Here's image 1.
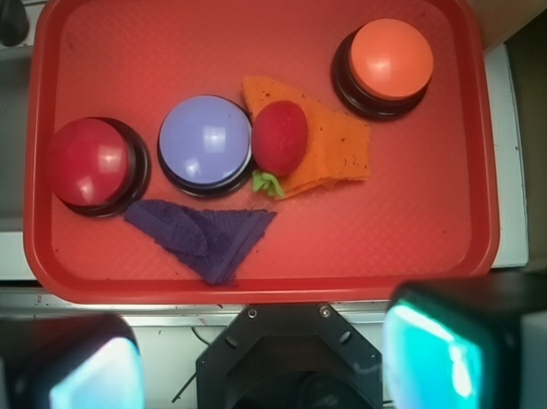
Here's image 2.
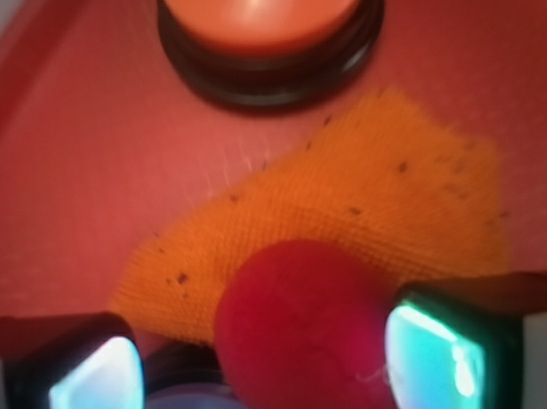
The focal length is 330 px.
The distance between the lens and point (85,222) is 12.7 cm.
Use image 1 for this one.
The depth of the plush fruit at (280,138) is 23.9 cm.
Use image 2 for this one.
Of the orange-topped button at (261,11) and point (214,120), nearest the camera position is the orange-topped button at (261,11).
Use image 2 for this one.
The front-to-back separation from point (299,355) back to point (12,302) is 6.3 cm.
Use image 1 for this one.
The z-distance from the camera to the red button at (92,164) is 25.3 cm.
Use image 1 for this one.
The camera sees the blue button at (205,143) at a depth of 25.7 cm.
